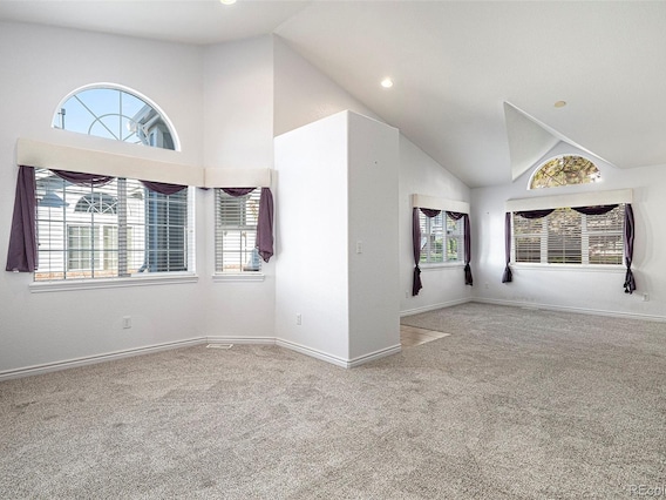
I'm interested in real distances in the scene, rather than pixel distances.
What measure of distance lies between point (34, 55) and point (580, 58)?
5.60 meters

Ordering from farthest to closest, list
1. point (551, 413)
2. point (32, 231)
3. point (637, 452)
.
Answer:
point (32, 231), point (551, 413), point (637, 452)

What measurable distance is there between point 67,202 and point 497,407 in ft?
14.4

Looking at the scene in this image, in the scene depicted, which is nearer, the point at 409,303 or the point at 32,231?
the point at 32,231

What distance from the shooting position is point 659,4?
3.40 metres

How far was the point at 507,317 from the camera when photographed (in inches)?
249

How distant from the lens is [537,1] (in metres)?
3.59

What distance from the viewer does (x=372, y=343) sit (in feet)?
12.9

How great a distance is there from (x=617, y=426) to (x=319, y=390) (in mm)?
2108

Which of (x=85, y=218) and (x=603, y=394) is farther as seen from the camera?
(x=85, y=218)

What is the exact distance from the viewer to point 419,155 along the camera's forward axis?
7043mm

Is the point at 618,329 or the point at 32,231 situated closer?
the point at 32,231

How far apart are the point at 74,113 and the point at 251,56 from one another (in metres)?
2.08

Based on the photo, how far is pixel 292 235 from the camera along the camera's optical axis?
436cm

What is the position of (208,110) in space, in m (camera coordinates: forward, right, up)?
(4.68, -1.58, 1.76)

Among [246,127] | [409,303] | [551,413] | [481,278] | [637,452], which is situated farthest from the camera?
[481,278]

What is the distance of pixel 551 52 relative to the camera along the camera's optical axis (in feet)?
13.4

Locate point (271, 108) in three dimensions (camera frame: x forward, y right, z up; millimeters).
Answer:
(4567, -758, 1739)

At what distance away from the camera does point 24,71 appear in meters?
3.48

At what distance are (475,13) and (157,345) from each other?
16.4 ft

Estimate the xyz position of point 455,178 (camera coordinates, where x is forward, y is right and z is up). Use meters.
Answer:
(7.86, 2.58, 1.50)

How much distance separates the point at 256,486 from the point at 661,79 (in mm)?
5597

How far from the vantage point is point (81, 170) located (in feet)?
12.2
